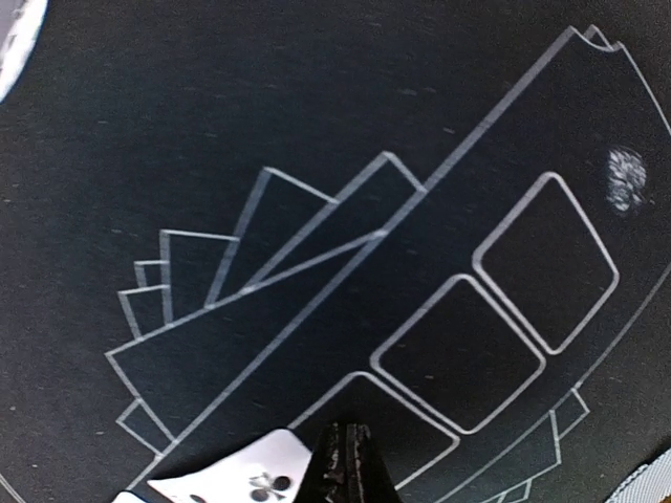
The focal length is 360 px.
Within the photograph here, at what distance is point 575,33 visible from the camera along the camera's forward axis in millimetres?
69

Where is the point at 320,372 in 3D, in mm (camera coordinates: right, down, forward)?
(-5, 31, 86)

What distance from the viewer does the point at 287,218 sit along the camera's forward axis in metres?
0.077

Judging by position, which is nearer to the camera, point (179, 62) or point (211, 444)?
point (179, 62)

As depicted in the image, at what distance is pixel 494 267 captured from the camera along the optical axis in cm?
8.2

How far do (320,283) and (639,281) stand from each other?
10.2cm

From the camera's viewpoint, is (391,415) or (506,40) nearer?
(506,40)

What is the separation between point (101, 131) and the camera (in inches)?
2.71

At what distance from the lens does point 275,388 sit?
8.6cm

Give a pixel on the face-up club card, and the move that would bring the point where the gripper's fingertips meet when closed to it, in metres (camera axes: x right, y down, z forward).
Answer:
[242,485], offset (-0.032, 0.019, -0.001)

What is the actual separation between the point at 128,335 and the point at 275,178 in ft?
0.188

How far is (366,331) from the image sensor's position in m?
0.084

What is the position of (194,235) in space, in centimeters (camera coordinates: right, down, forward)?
(-3.3, -0.3, 7.6)

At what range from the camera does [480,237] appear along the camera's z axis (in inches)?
3.16

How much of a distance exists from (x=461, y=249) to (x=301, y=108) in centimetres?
4.8

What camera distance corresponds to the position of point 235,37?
6.7 cm

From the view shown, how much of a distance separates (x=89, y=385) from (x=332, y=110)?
0.104 metres

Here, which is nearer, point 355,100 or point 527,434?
point 355,100
